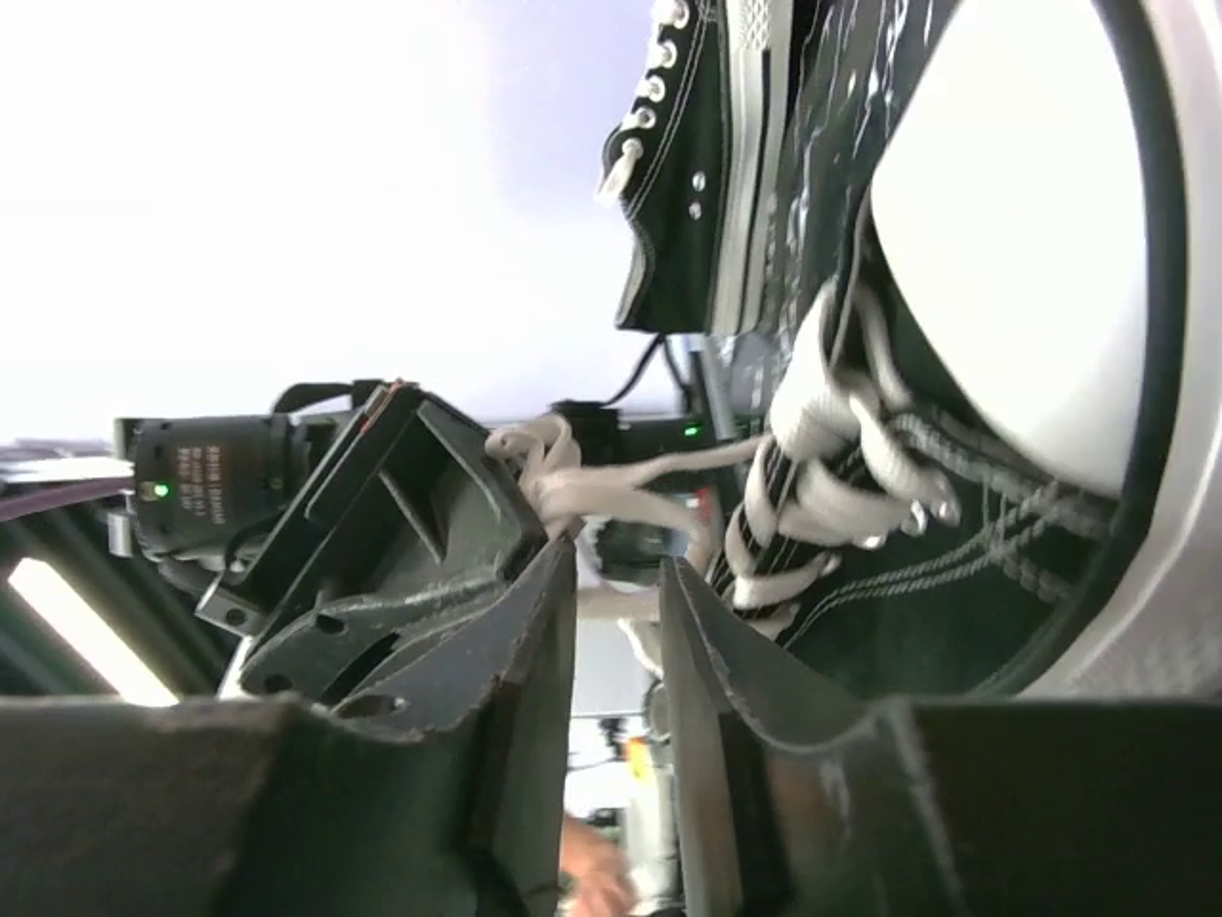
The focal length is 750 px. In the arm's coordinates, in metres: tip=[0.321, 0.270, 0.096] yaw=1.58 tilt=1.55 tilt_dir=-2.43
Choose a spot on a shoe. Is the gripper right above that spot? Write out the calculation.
Shoe: pixel (690, 161)
Where the gripper would land: (798, 561)
Error right in the picture ≈ -0.201 m
Error up in the picture ≈ 0.163 m
Picture right, in the arm's axes = (cos(yaw), sin(yaw)) = (cos(1.58), sin(1.58)) = (-0.009, 1.000)
Picture up, in the arm's axes = (-sin(yaw), cos(yaw)) = (-1.000, -0.009)
Move = error right · picture right + error up · picture up = -0.201 · (-0.009, 1.000) + 0.163 · (-1.000, -0.009) = (-0.161, -0.202) m
New position = tip + move = (0.321, 0.270) + (-0.161, -0.202) = (0.160, 0.068) m
Distance to move = √((-0.161)² + (-0.202)²) = 0.258 m
Lined up (within 0.02 m)? 0.258 ≥ 0.02, so no
